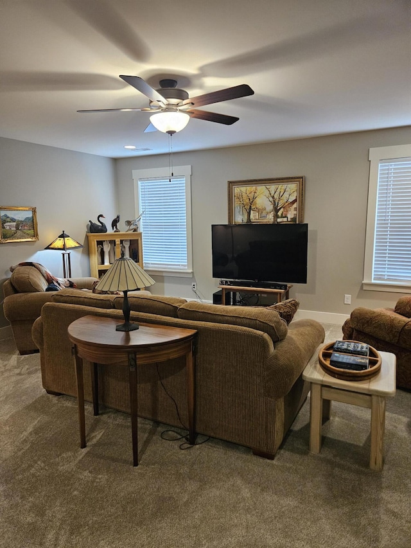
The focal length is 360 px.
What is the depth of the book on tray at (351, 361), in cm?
215.4
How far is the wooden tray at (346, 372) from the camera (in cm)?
212.9
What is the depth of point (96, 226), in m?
5.762
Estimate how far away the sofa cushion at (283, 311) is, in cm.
245.3
